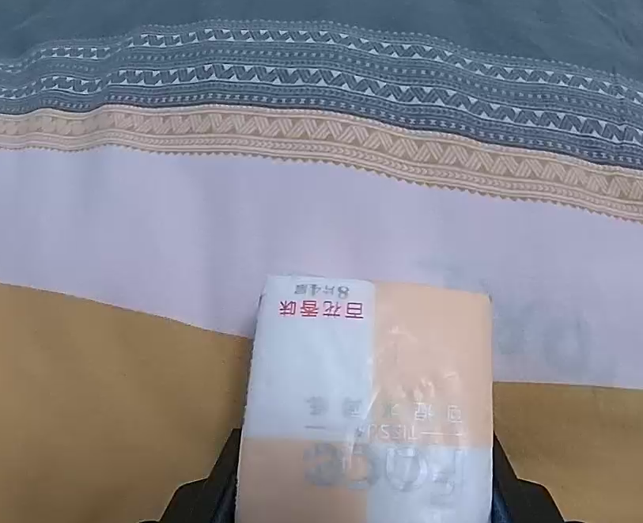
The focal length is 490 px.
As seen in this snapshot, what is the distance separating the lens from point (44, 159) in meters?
0.146

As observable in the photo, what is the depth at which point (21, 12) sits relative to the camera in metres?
0.228

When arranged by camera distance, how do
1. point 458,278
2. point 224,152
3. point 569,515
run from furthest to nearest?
point 224,152 > point 458,278 > point 569,515

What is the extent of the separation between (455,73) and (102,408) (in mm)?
139

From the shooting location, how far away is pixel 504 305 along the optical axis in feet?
0.351

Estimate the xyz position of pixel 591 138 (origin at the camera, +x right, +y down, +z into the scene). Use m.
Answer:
(0.080, -0.039, 0.130)

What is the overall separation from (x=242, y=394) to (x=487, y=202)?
0.249 feet

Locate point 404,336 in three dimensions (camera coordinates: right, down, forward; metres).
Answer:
(0.017, 0.015, 0.098)

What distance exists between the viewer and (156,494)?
94 millimetres

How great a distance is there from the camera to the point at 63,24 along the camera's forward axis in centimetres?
20.1

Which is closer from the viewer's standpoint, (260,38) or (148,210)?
(148,210)

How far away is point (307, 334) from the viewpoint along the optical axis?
3.90 inches

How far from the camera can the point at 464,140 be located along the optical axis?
0.430ft

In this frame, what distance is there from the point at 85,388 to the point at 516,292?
10.5 cm

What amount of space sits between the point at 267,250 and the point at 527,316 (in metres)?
0.063

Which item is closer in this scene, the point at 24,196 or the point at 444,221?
the point at 444,221

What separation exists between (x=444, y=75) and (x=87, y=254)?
11.8cm

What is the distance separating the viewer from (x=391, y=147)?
0.132 metres

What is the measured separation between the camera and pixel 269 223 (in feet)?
0.403

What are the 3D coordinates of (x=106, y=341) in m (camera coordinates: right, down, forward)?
(-0.053, 0.018, 0.112)

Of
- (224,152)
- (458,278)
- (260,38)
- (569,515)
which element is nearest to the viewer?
(569,515)

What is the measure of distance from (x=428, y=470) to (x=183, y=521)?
0.047 m
